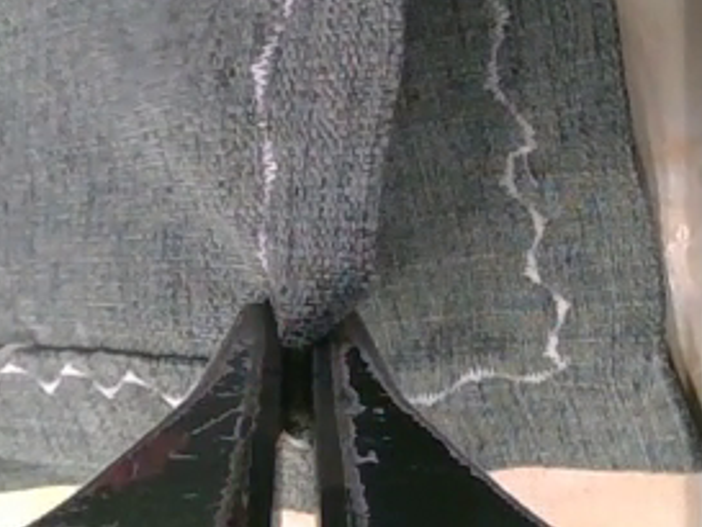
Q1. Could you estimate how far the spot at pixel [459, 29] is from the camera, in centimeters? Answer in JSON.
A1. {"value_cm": 18.5}

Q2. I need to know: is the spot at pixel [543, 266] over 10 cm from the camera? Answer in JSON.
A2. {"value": true}

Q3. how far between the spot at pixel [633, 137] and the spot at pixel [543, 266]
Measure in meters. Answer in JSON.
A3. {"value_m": 0.029}

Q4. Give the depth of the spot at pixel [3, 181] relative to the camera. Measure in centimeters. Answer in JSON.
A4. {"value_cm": 22.4}

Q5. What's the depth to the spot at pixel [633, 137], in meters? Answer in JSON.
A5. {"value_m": 0.182}

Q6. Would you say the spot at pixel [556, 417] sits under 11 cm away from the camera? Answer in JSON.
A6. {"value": false}

